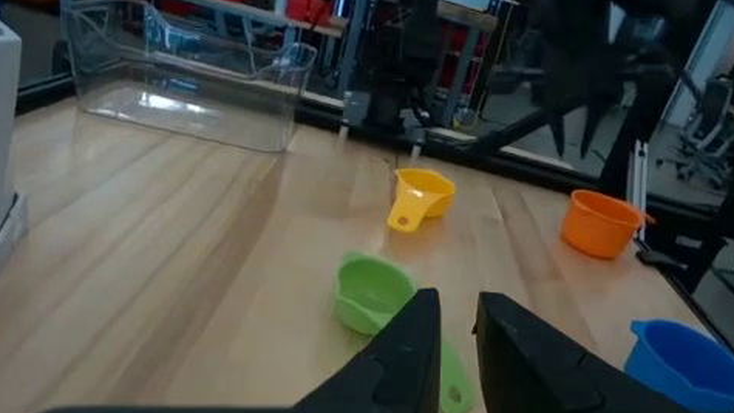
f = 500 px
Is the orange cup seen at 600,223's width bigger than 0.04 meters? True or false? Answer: true
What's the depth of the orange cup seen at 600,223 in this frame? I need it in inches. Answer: 22.9 inches
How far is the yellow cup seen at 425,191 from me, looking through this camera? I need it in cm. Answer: 52.4 centimeters
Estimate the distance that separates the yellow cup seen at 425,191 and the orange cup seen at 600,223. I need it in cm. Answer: 21.4 centimeters
